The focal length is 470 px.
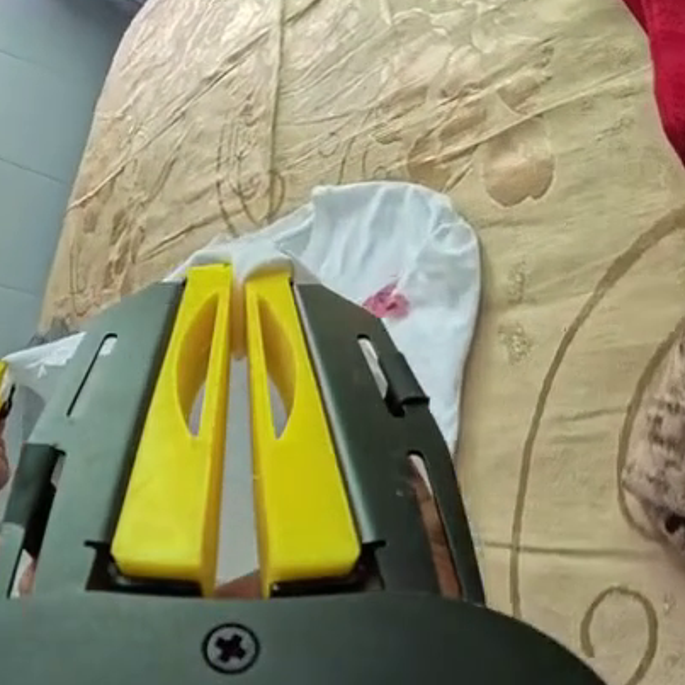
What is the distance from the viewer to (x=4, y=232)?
205.9 centimetres

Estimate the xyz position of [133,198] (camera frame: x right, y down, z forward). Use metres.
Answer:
(-0.455, -0.316, 0.941)

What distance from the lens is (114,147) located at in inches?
45.67

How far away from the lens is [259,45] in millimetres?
706

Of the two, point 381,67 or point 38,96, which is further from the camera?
point 38,96

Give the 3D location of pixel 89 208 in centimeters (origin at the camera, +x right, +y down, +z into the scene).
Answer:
(-72.0, -38.1, 119.1)

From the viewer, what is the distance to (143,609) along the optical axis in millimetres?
50

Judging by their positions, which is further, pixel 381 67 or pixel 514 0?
pixel 381 67

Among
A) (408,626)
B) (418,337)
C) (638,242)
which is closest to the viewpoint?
(408,626)

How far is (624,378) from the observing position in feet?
0.928

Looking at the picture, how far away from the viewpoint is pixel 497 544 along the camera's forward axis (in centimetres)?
31.0

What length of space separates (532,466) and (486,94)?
1.031 feet

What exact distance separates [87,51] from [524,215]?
3.154m

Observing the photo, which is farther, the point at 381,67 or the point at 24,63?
the point at 24,63

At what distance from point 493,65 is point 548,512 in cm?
37.4

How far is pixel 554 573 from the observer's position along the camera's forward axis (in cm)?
27.9

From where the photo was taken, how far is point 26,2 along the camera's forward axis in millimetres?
1998

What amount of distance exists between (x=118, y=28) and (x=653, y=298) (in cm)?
342.5

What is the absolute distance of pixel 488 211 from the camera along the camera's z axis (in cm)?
37.6

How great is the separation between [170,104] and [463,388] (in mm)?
930

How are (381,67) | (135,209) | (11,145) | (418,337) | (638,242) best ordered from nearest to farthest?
(638,242), (418,337), (381,67), (135,209), (11,145)

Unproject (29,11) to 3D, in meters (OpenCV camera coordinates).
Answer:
(-1.853, -2.045, 2.029)

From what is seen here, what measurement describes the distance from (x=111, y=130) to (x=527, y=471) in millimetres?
1441
